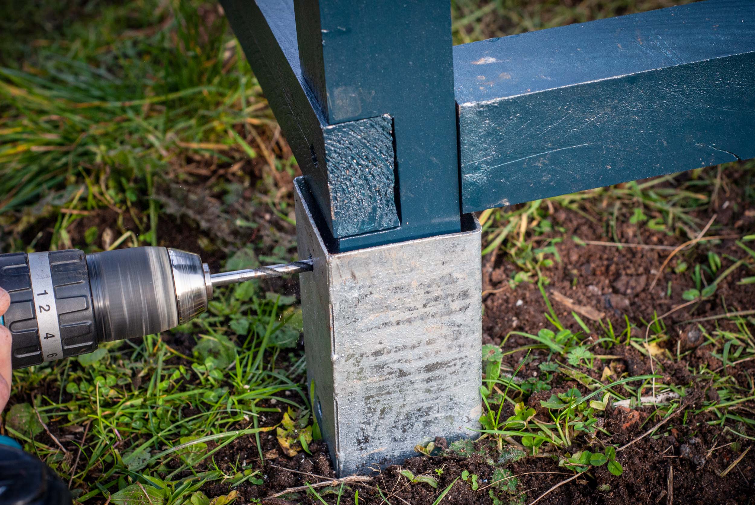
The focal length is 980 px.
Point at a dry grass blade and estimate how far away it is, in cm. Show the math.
Location: (324, 484)
Edges: (266, 497), (371, 477)
Size in the image = √((371 − 266)² + (497 − 477)²) = 107 px
Real size ≈ 6.5 cm
Distance = focal length × real size ÷ size in the image = 980 × 6.5 ÷ 107 = 59.5 cm
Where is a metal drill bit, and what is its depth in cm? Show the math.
Location: (260, 273)
Edges: (210, 280), (311, 265)
Size in the image = √((311 − 210)² + (280 − 265)²) = 102 px
Real size ≈ 5.9 cm
Distance = focal length × real size ÷ size in the image = 980 × 5.9 ÷ 102 = 56.7 cm
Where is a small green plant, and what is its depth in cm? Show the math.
Location: (592, 460)
Edges: (559, 460), (621, 464)
Size in the image = √((621 − 559)² + (464 − 460)²) = 62 px
Real size ≈ 3.8 cm
Distance = focal length × real size ÷ size in the image = 980 × 3.8 ÷ 62 = 60.1 cm
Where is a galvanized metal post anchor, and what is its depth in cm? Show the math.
Location: (391, 341)
Edges: (387, 246), (396, 460)
Size in the image = √((396 − 387)² + (460 − 246)²) = 214 px
Real size ≈ 12.6 cm
Distance = focal length × real size ÷ size in the image = 980 × 12.6 ÷ 214 = 57.7 cm
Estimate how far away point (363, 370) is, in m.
0.57
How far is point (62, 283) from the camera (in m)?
0.54
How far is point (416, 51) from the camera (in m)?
0.49
